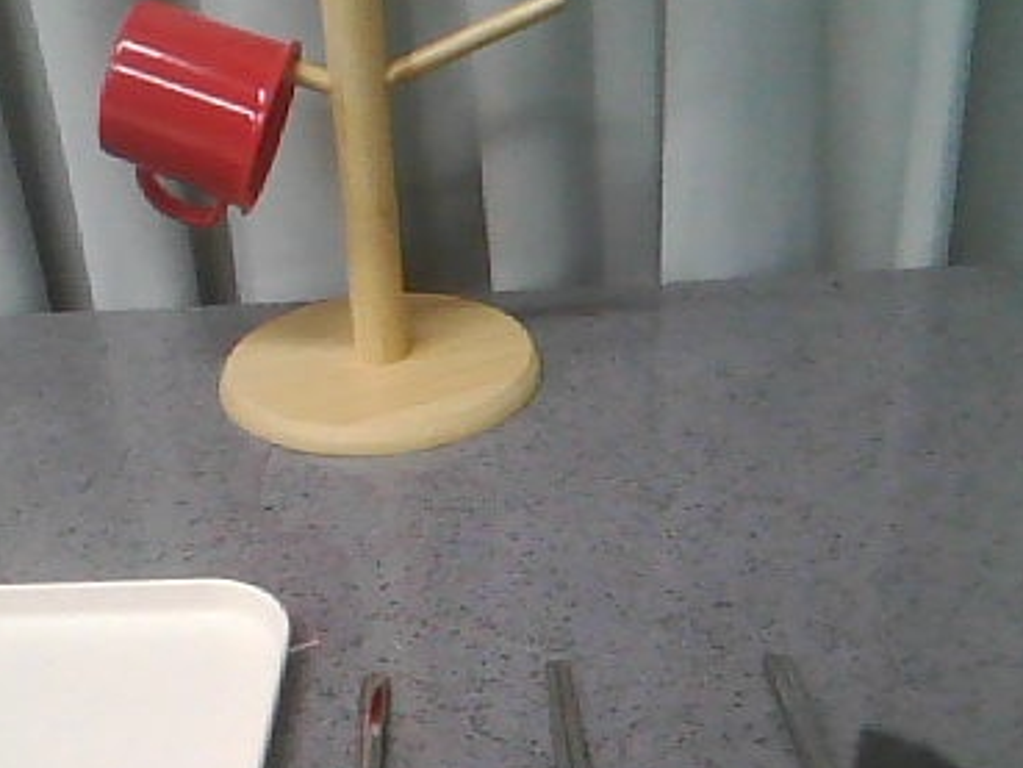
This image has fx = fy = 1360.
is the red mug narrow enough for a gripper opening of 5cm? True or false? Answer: false
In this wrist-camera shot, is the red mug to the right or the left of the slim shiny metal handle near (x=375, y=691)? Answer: left
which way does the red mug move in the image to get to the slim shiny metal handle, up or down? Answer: down
